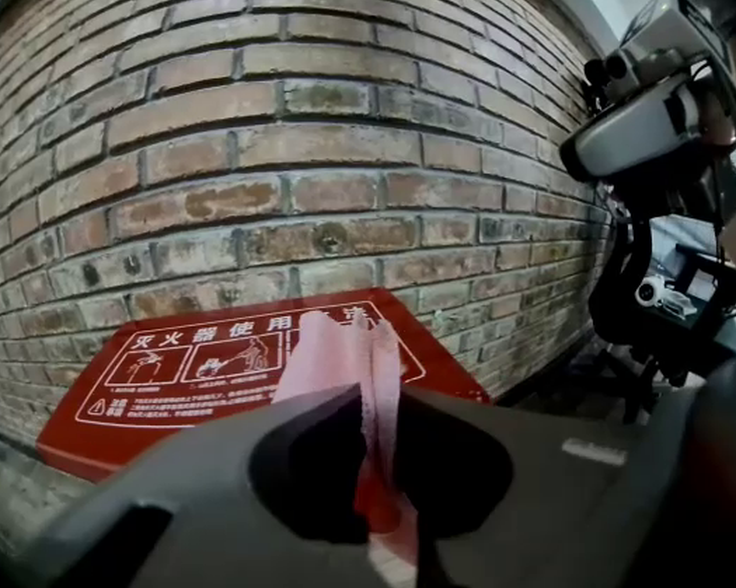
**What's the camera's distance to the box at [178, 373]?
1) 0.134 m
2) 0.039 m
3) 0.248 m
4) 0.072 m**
1

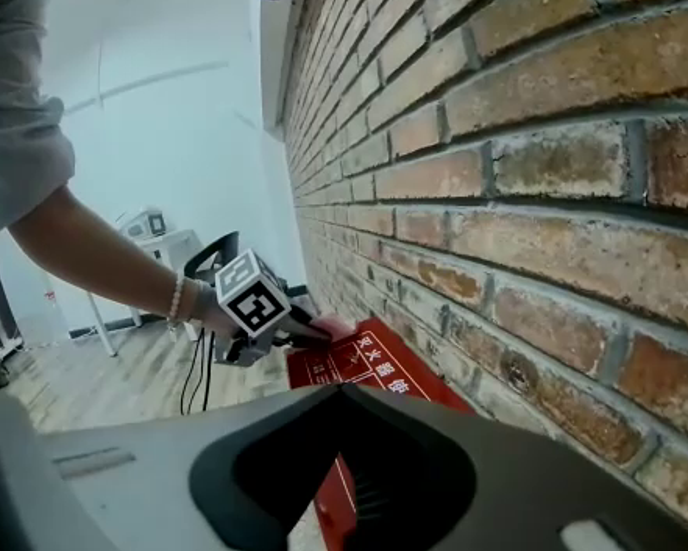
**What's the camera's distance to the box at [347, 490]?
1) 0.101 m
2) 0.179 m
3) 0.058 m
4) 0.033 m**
2

